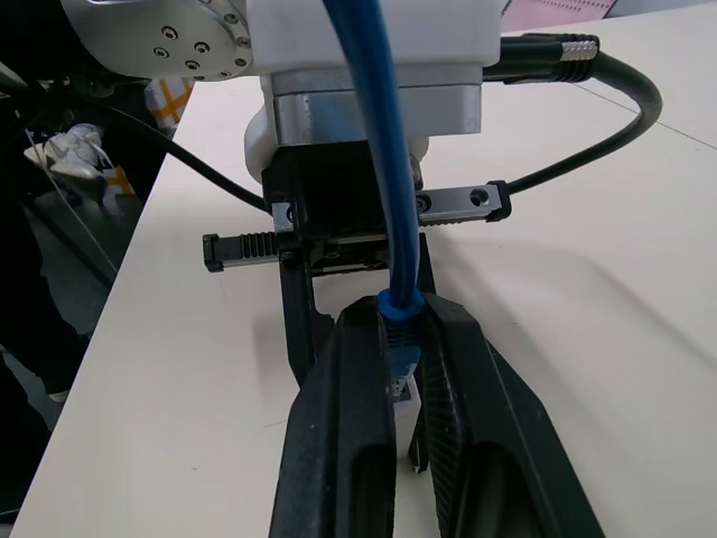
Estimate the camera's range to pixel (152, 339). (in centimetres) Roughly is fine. 20 centimetres
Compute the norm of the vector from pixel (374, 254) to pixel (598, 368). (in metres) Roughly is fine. 0.10 metres
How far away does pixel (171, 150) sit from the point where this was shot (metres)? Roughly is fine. 0.20 metres
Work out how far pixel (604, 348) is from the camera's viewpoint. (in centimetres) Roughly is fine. 18 centimetres
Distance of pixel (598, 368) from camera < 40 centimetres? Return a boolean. true
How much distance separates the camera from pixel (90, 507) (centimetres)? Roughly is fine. 15 centimetres
